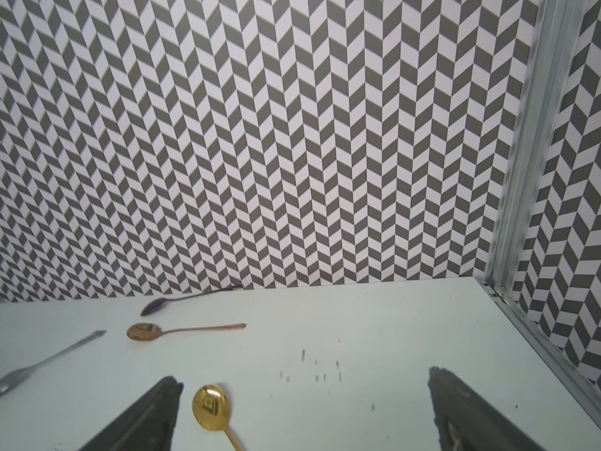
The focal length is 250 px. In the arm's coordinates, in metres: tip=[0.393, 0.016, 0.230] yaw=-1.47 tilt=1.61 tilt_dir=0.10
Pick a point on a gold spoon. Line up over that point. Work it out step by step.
Gold spoon: pixel (211, 405)
Spot straight below the gripper: below the image
Offset right in the image ≈ -0.124 m
Offset up in the image ≈ 0.137 m
Image right, in the arm's axes = (cos(yaw), sin(yaw)) = (cos(-1.47), sin(-1.47)) = (0.101, -0.995)
Image up, in the arm's axes = (-sin(yaw), cos(yaw)) = (0.995, 0.101)
Move = offset right × image right + offset up × image up = -0.124 × (0.101, -0.995) + 0.137 × (0.995, 0.101) = (0.124, 0.137) m
Goal = tip + move = (0.393, 0.016) + (0.124, 0.137) = (0.517, 0.153) m
Length of the move = √(0.124² + 0.137²) = 0.185 m
Lined up already (within 0.02 m)? 0.185 ≥ 0.02, so no
